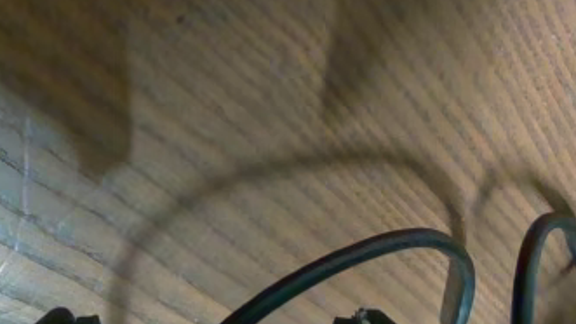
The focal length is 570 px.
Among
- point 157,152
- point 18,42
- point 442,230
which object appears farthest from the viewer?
point 442,230

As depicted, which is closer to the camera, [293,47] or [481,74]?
[293,47]

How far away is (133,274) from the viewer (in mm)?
127

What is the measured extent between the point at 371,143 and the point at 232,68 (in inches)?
1.66

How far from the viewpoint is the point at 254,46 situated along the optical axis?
11.1 cm

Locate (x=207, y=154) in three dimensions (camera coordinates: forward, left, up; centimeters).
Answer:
(11.9, 1.7, 0.2)

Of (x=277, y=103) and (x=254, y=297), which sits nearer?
(x=277, y=103)

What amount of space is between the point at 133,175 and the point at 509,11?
92 mm

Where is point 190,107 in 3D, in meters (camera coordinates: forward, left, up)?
(0.112, 0.020, 0.011)

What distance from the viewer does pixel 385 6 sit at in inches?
4.69

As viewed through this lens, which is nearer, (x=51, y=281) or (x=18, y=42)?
(x=18, y=42)

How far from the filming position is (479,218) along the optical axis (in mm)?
169

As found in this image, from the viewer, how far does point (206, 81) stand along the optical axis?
110 mm

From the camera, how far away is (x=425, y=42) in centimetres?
12.8

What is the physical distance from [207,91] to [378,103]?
4.1 cm

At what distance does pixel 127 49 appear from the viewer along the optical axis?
0.329ft

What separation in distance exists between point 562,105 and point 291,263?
83 millimetres

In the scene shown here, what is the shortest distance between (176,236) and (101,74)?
4.3cm

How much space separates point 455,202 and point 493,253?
0.100ft

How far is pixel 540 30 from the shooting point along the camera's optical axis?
0.463 feet

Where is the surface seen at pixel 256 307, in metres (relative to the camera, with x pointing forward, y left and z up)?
(0.148, 0.009, -0.038)

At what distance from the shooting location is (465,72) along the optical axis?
0.453 feet

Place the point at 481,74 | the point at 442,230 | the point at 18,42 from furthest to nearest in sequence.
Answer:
the point at 442,230 → the point at 481,74 → the point at 18,42
